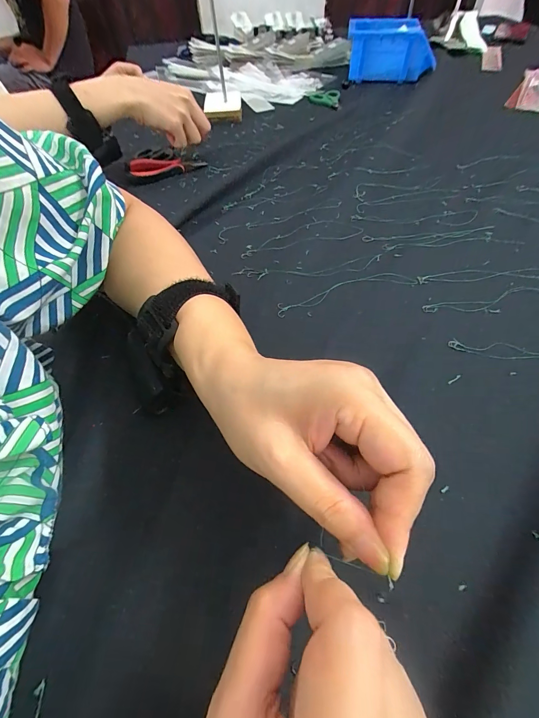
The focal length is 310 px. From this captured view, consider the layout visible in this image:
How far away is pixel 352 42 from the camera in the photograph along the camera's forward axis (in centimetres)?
66.9

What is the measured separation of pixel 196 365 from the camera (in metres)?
0.18

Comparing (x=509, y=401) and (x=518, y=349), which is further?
(x=518, y=349)

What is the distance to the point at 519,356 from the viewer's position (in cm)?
27.0

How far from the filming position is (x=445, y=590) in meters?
0.18

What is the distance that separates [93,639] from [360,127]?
2.313 ft

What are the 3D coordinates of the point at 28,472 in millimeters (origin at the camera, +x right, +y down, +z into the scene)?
(-133, 63, 171)

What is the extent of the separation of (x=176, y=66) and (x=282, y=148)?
1.604 feet

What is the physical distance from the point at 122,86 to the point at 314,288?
352 millimetres

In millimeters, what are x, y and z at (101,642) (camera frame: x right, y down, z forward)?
(-97, 164, 179)

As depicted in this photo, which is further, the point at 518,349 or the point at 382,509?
the point at 518,349

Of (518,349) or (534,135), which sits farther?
(534,135)

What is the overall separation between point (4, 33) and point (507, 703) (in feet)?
7.99

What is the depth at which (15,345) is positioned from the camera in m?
0.18

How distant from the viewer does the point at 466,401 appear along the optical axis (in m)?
0.25

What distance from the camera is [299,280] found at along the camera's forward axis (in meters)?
0.33

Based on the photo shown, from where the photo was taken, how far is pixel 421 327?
0.951 feet

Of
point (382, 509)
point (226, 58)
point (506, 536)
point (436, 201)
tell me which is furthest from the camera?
point (226, 58)

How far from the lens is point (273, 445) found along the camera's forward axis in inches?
5.36

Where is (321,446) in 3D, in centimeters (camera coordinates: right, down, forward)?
(2.4, 4.0, 14.2)

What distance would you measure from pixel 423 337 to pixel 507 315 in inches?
3.55

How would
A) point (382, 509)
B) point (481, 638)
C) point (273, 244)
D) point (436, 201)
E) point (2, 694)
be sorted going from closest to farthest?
point (382, 509), point (2, 694), point (481, 638), point (273, 244), point (436, 201)

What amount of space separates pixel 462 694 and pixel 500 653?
0.095ft
